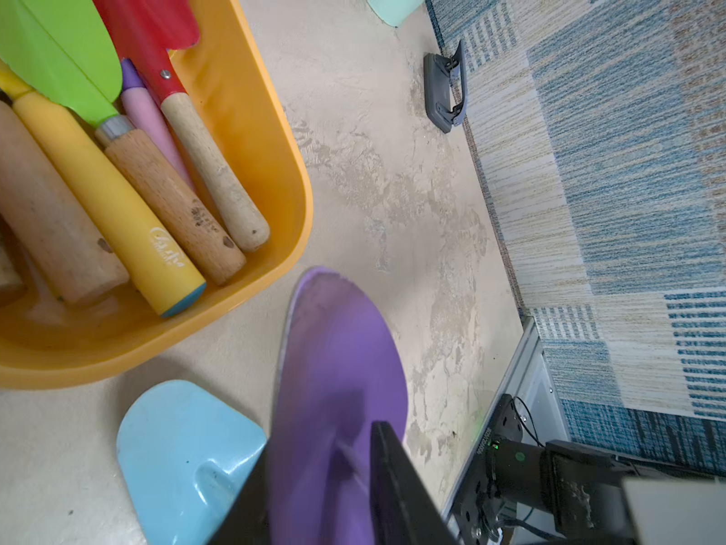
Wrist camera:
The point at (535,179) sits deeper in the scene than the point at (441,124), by 100 millimeters.
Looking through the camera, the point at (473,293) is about 462 millimeters away.
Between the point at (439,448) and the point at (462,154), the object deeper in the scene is the point at (462,154).
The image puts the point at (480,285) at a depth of 485 millimeters.
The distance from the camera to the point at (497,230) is 617 millimeters.
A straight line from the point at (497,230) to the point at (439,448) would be 412 millimeters long.
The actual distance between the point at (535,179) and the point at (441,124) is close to 213 millimeters.
